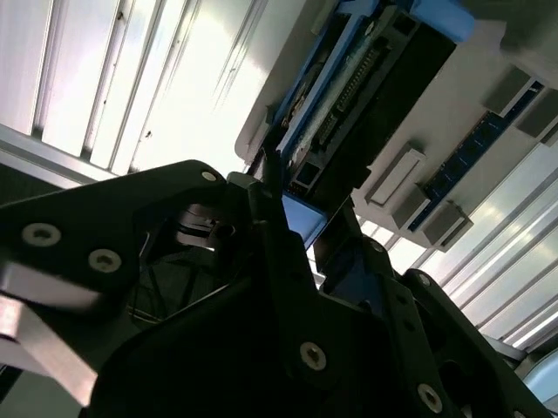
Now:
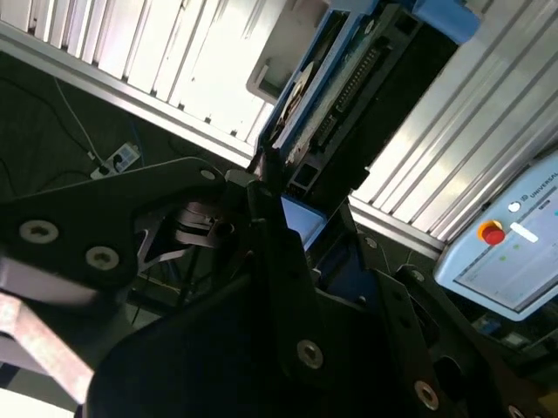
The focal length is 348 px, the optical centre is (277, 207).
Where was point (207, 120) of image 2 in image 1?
hidden
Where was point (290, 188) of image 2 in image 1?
moved
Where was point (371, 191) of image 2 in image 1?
hidden
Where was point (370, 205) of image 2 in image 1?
hidden
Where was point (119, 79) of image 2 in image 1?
[28, 135]
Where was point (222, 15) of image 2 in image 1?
[191, 32]
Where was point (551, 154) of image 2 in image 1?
out of view
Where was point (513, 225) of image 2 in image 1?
out of view
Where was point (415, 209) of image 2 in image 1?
[485, 311]
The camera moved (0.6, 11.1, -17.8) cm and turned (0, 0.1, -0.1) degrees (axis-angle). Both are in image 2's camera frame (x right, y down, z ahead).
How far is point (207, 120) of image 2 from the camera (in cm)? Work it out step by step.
Match in image 1: hidden, so can't triangulate
Depth by eye: about 48.8 cm
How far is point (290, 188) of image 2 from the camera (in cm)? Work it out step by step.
Match in image 1: it moved, so can't triangulate
Depth by eye: about 12.1 cm
